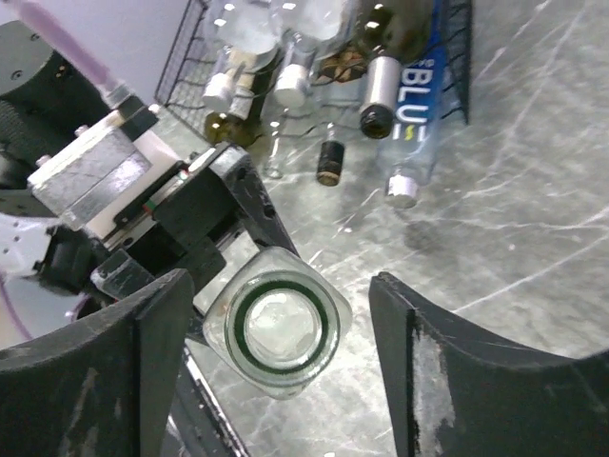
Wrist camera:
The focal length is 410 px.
From the camera's view, does the gripper sit left or right of the dark bottle at <395, 21>?
=> left
The dark bottle at <395, 21> doesn't move. Which direction in the frame, up or down, does the small bottle at <258, 326> have to travel to reach it?
=> up
Moving the dark bottle at <395, 21> toward the small bottle at <258, 326>: is that a move to the left or to the right in this view?
=> left
The dark bottle at <395, 21> is fixed in place. Closer to the camera or farther from it: which way does the small bottle at <258, 326> have to go to reach it?
=> farther
